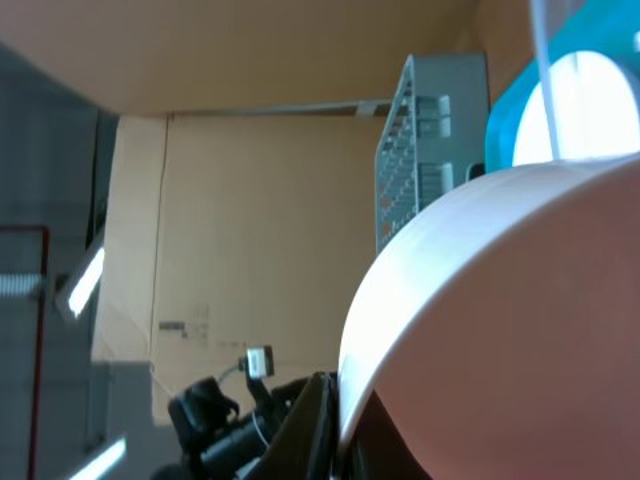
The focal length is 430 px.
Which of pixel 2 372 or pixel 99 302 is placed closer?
pixel 99 302

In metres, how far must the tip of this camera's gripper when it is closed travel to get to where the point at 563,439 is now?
0.086

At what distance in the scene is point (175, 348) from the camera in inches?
44.12

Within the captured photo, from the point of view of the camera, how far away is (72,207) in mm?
2995

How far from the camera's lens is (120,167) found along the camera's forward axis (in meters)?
1.169

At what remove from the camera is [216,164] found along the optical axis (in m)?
1.171

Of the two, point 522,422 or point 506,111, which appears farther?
point 506,111

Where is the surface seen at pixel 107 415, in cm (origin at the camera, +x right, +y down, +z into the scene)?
(-143.9, 119.1, 298.5)

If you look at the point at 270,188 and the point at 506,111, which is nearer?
the point at 506,111

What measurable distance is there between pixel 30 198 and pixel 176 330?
2.475m

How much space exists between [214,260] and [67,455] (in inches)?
107.18

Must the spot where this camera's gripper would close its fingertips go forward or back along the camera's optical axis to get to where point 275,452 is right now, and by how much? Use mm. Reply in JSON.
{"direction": "back", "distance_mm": 33}

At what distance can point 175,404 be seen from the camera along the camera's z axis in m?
0.590

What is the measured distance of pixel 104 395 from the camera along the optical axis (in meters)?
2.989

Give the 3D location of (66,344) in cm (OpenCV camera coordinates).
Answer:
(-171.7, 71.0, 299.1)

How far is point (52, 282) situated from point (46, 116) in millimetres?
1134

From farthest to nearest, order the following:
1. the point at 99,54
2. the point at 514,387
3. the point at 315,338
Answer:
the point at 315,338, the point at 99,54, the point at 514,387

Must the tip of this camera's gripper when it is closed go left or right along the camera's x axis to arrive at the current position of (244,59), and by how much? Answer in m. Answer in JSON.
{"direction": "left", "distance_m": 0.142}

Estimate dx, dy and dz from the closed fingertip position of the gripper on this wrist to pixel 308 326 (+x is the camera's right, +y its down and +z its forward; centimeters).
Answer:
(-3.2, 19.0, 104.2)

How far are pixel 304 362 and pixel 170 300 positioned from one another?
1.254 feet

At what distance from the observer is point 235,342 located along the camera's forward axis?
1.126 meters

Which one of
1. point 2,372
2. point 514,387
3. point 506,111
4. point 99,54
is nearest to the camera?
point 514,387

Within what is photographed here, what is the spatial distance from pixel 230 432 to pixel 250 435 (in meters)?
0.029

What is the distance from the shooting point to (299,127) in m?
1.191

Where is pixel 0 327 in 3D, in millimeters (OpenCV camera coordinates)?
(-2097, 575, 2914)

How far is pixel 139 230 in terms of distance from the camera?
3.782 ft

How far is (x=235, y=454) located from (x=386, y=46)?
676 millimetres
